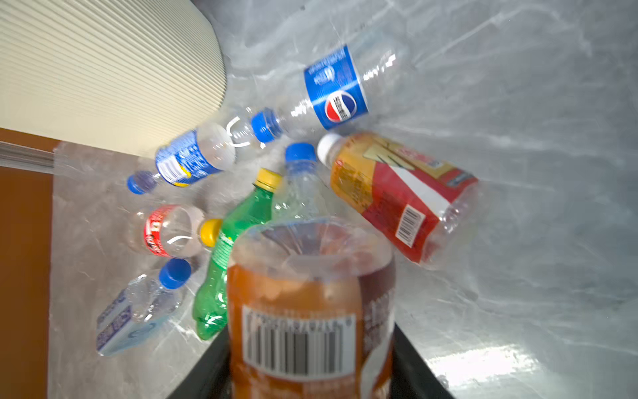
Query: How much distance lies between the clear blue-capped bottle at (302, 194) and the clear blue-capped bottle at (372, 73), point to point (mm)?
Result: 106
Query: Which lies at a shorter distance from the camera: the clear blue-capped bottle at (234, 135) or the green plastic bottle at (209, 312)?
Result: green plastic bottle
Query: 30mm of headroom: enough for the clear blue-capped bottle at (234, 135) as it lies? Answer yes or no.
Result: No.
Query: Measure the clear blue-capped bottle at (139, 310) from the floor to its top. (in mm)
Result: 58
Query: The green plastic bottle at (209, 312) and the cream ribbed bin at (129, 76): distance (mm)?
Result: 239
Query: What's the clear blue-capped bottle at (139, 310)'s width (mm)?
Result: 63
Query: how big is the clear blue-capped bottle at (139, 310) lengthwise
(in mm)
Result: 155
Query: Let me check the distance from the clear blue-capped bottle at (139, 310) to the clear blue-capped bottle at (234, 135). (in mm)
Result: 222
